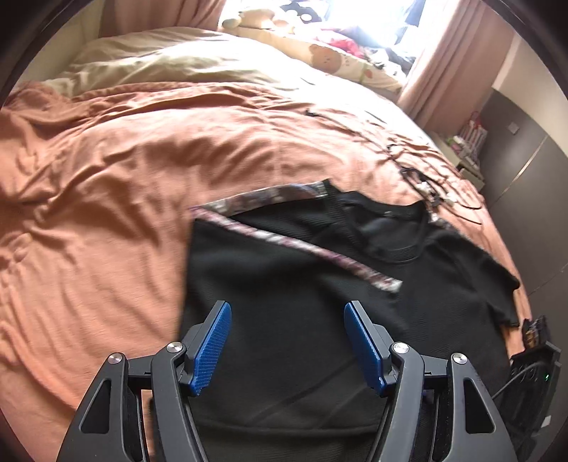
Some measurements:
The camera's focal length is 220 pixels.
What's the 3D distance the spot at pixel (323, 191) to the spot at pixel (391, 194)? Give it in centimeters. 14 centimeters
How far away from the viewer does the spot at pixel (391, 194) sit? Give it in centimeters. 33 centimeters
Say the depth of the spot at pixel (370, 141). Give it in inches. 17 inches
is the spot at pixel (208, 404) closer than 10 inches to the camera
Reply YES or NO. YES
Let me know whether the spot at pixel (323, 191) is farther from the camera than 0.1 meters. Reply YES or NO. YES
